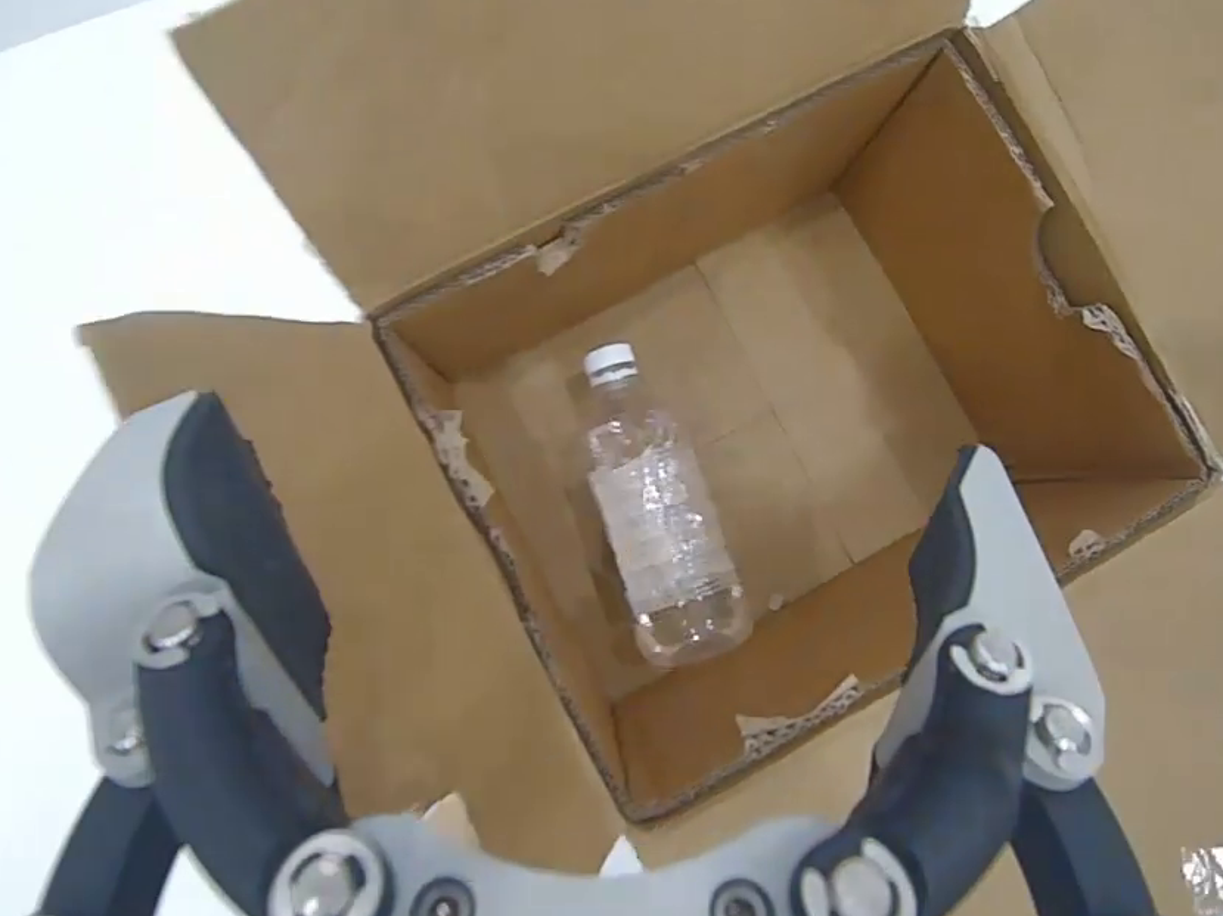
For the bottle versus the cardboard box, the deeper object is the bottle.
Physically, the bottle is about 0.188 metres in length.
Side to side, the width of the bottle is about 0.060 metres.
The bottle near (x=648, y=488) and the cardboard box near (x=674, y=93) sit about 0.205 metres from each other.
